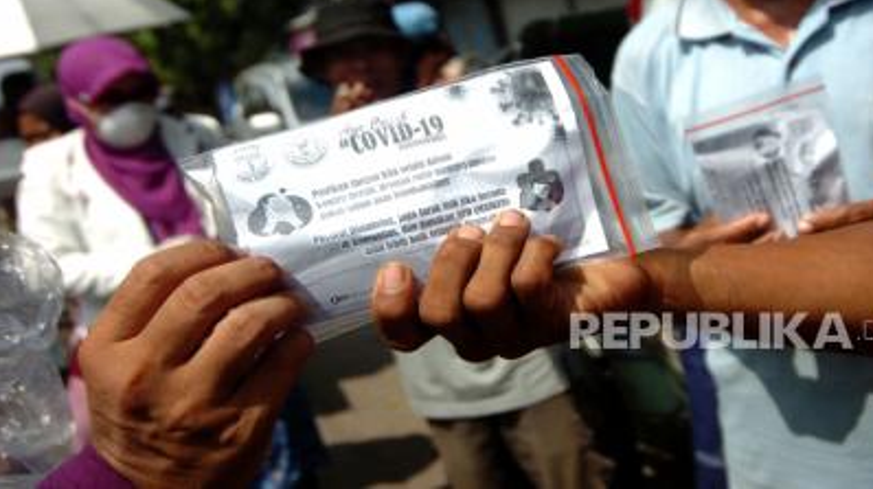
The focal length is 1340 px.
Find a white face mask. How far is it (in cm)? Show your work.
Pixel: (128, 126)
Edges: (97, 137), (156, 115)
Apparent size = sqrt((156 - 97)**2 + (137 - 115)**2) = 63 px
Physical size ~ 12.0 cm
Depth = focal length * physical size / apparent size = 1340 * 12.0 / 63 = 255.2 cm
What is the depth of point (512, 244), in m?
1.32
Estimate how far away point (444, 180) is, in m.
1.33
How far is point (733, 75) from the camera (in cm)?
173.1
